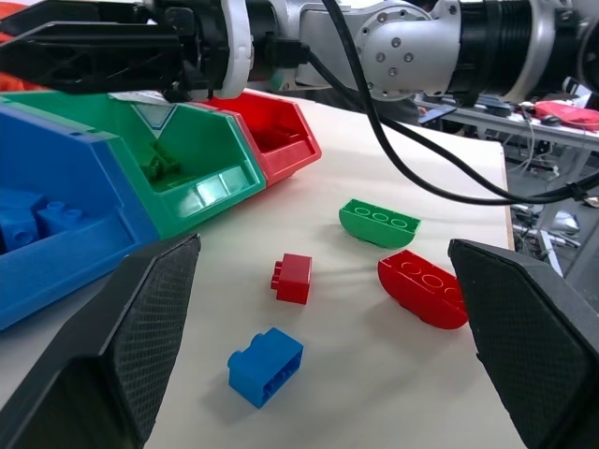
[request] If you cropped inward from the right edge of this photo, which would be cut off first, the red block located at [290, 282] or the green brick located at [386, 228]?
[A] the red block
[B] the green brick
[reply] [B]
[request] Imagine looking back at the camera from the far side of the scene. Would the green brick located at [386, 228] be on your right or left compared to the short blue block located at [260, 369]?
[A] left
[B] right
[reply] [A]
